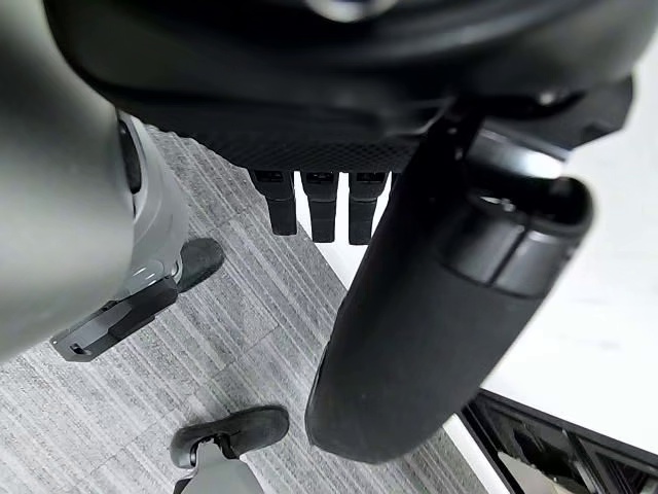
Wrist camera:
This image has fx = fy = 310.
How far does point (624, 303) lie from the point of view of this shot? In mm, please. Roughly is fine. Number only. 185
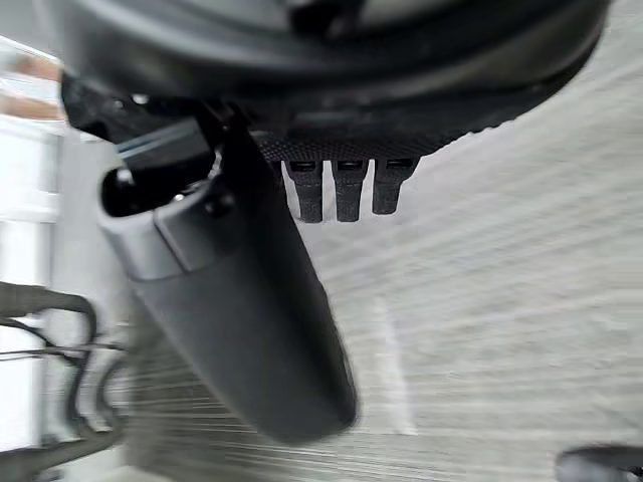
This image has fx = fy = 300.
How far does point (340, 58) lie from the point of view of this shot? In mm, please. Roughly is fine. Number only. 43
